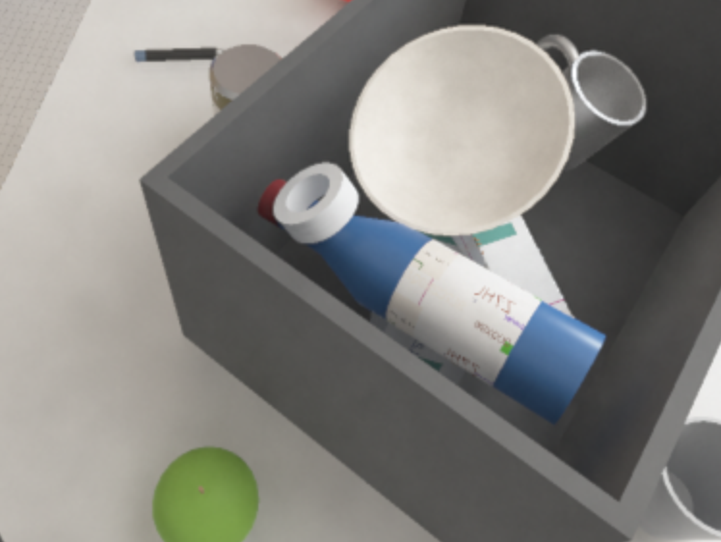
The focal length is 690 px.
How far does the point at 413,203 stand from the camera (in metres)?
0.47

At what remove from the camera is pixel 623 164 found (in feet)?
2.21

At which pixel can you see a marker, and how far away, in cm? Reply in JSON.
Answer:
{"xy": [176, 54], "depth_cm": 70.4}

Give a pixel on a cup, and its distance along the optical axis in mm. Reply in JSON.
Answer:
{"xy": [714, 487], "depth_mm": 527}

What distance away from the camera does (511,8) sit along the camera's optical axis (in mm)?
618

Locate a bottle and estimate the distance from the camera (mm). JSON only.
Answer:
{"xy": [459, 309], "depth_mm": 406}

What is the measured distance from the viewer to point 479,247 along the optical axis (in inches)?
19.70

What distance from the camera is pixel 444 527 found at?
0.48 metres

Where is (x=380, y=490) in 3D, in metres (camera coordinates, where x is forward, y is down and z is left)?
(0.522, 0.159, -0.014)

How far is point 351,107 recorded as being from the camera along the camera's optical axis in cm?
55.5

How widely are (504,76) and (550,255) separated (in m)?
0.22

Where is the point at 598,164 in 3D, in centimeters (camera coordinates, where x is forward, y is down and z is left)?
(69.4, -10.8, -23.9)

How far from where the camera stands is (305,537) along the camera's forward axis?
510mm

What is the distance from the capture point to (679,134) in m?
0.61
